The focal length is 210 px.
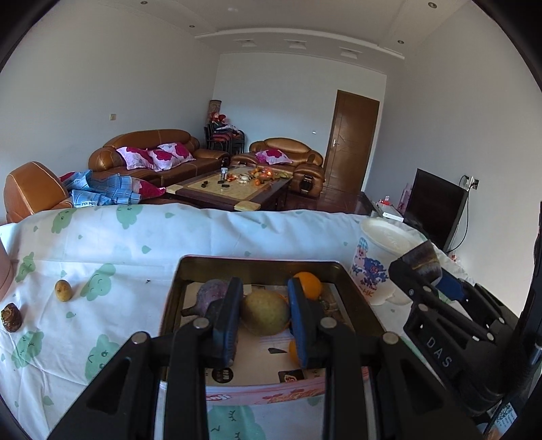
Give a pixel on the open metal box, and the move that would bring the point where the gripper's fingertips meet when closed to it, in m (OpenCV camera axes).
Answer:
[257, 262], offset (-0.009, 0.001, 0.110)

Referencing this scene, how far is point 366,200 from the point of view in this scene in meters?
3.68

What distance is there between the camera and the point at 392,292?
24.3 cm

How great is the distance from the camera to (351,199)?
3879 mm

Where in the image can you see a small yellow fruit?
[63, 290]

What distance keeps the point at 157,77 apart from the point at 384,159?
4.05 meters

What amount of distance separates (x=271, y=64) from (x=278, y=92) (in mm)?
695

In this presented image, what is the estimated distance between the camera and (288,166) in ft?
10.95

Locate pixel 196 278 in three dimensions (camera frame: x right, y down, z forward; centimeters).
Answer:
(-8.6, 5.9, 24.4)

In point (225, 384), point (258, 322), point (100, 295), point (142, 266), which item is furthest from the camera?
point (142, 266)

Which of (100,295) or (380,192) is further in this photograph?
(380,192)

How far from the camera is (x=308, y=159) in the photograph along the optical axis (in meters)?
3.54

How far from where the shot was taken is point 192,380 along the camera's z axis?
48 mm

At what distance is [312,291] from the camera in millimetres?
233

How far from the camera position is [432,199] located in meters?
1.32

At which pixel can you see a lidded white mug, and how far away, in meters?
(379, 257), 0.222 meters

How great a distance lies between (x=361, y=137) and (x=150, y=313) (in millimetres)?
4492

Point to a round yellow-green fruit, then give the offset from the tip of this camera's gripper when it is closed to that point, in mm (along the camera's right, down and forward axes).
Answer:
[264, 317], offset (0, 9, -32)

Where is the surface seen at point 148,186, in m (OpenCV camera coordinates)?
(-0.884, -0.342, 1.376)

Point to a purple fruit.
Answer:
(211, 296)

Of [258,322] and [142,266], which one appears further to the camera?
[142,266]

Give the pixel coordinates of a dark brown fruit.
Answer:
(11,317)

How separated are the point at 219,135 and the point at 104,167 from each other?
2.36 m
